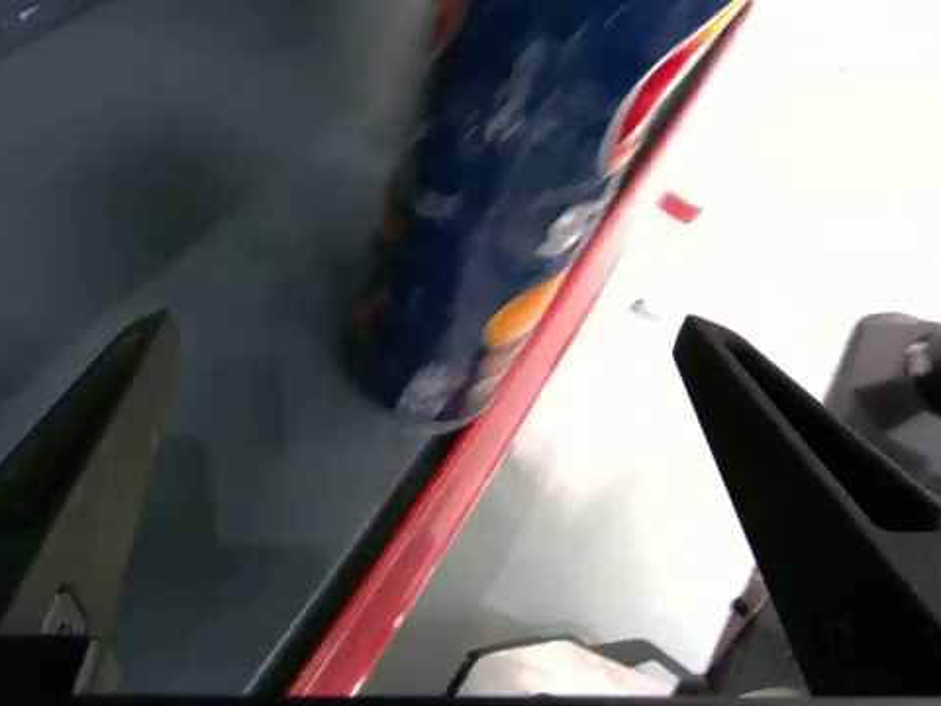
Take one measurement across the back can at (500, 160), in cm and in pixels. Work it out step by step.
True size ≈ 5.4 cm
Endpoints: (422, 110), (598, 224)
Apparent size = √((598 - 422)² + (224 - 110)²) = 210 px
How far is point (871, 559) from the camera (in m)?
0.076
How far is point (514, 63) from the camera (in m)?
0.129
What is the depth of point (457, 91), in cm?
14.3
